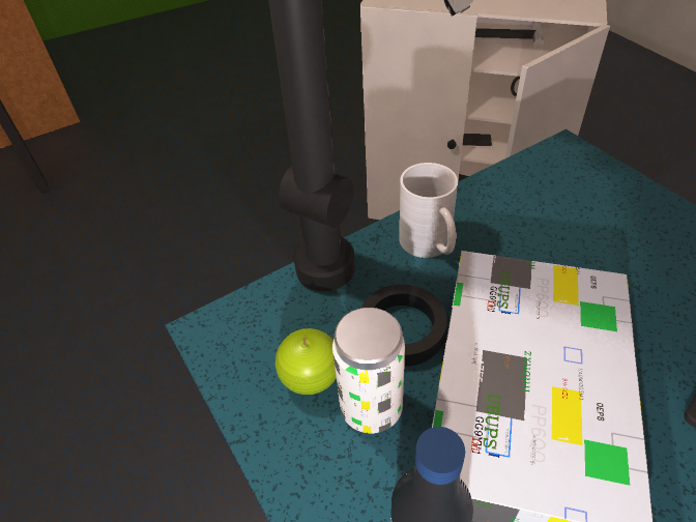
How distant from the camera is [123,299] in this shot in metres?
1.807

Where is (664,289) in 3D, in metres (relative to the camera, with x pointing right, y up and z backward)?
(0.407, -0.037, -0.706)

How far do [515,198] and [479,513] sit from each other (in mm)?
485

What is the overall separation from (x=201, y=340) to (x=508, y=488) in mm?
394

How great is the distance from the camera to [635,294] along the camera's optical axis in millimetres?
702

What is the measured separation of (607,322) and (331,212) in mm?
330

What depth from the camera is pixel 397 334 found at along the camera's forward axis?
0.513 meters

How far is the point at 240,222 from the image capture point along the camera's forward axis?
6.668 ft

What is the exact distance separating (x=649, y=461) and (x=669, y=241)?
1.111 ft

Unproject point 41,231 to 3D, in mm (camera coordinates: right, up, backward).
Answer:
(-1114, 108, -2054)

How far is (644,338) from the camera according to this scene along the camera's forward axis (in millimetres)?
657

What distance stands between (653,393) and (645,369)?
3.1 cm

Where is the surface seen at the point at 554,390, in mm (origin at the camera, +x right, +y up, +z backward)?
(208, -131, -554)

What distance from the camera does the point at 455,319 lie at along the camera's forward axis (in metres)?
0.622

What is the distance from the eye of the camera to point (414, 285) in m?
0.733

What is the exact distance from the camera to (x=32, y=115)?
242.1 centimetres

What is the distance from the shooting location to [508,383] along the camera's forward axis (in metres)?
0.563
